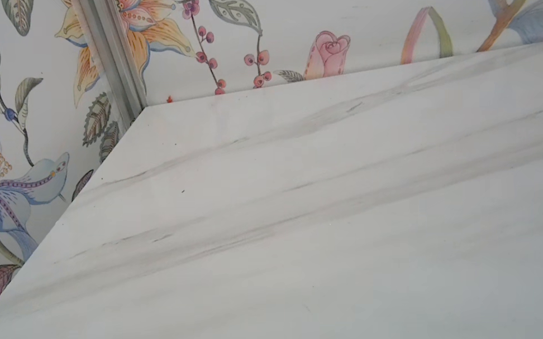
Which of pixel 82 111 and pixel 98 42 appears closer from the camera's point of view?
pixel 82 111

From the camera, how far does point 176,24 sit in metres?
0.51

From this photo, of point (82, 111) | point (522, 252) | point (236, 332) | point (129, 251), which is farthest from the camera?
point (82, 111)

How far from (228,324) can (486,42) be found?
0.43 m

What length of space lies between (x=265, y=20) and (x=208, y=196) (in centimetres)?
26.8

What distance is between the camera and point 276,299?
228 millimetres

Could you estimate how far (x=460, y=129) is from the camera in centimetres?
34.6

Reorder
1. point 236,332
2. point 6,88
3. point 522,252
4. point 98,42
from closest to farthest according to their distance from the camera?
point 236,332
point 522,252
point 6,88
point 98,42

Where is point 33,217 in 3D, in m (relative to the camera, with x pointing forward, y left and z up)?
(0.359, 0.258, -0.048)

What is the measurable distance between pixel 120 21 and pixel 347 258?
0.44 meters

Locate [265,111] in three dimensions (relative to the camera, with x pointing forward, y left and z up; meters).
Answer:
(0.437, 0.011, 0.060)

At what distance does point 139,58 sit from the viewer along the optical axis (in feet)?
1.76

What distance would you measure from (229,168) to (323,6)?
241 mm

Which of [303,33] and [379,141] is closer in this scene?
[379,141]

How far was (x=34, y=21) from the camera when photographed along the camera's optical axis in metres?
0.39

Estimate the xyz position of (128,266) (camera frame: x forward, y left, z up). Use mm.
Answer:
(262, 106, -68)

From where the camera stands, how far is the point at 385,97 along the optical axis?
0.41 meters

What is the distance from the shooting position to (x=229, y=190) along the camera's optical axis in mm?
325

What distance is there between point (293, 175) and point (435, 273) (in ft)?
0.42

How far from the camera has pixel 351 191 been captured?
0.990ft

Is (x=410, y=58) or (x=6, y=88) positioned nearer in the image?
(x=6, y=88)

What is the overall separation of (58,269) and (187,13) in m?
0.36

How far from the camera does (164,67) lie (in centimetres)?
54.2
